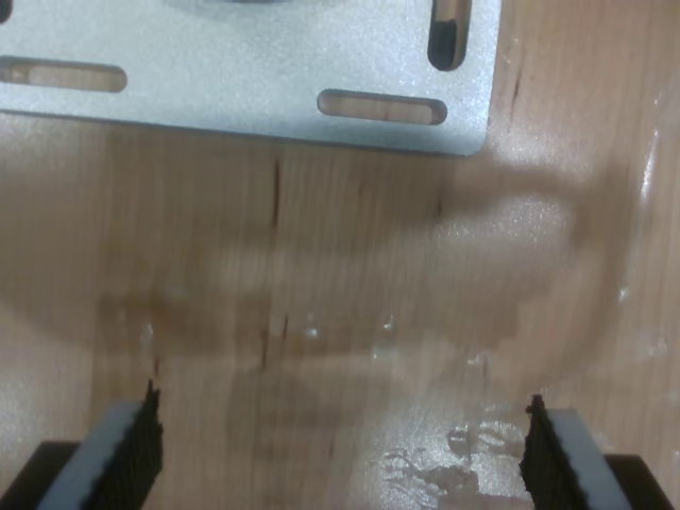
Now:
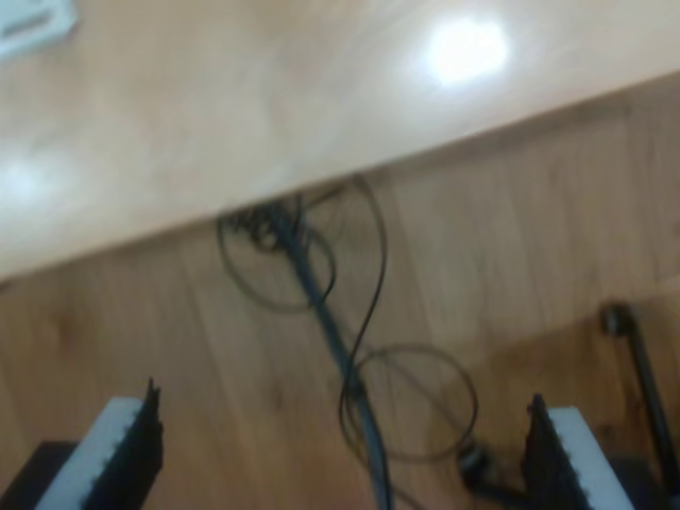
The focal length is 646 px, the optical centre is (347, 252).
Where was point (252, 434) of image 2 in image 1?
out of view
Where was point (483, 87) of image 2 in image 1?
out of view
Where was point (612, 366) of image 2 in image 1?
out of view
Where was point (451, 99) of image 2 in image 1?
out of view
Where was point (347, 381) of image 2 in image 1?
out of view
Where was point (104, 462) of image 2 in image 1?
on the gripper
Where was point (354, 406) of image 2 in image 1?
out of view
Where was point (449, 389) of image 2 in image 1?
out of view
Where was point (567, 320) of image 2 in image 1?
out of view
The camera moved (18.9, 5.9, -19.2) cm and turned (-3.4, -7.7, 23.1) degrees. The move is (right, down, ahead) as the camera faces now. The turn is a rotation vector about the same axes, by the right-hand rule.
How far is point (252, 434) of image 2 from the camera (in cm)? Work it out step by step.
Match in image 1: out of view, so can't triangulate
Estimated depth: about 97.4 cm
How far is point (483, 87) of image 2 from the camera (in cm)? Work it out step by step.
Match in image 1: out of view, so can't triangulate
Estimated depth: about 33.7 cm
